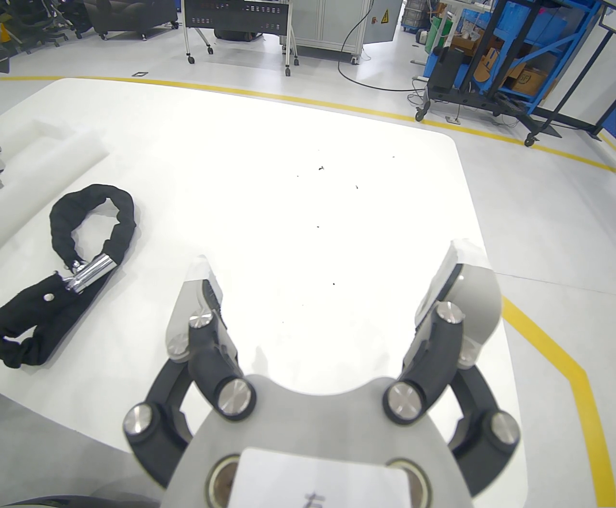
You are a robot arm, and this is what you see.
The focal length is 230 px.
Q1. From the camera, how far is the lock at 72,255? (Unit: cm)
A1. approx. 23.8 cm

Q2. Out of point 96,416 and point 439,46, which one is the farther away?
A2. point 439,46

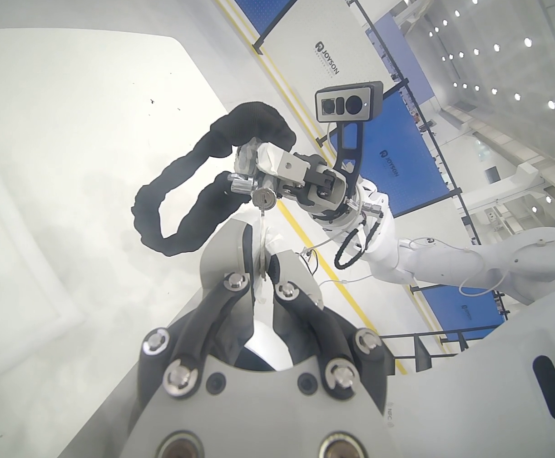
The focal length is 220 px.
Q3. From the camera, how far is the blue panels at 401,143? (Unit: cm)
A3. approx. 269.0 cm

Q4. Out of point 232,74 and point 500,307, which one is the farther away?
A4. point 500,307

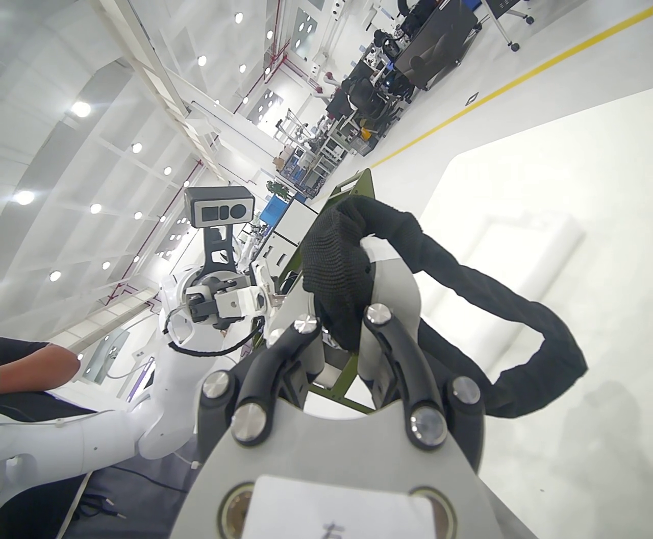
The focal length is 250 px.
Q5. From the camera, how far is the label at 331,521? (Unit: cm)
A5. approx. 4.3 cm

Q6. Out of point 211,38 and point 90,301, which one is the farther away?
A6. point 90,301

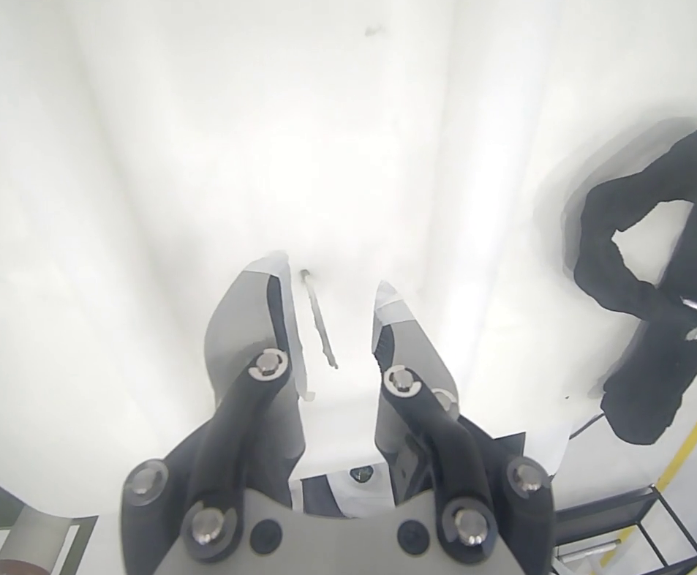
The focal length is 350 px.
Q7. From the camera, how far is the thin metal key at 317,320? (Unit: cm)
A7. approx. 17.2 cm

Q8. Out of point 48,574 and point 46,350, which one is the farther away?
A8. point 48,574

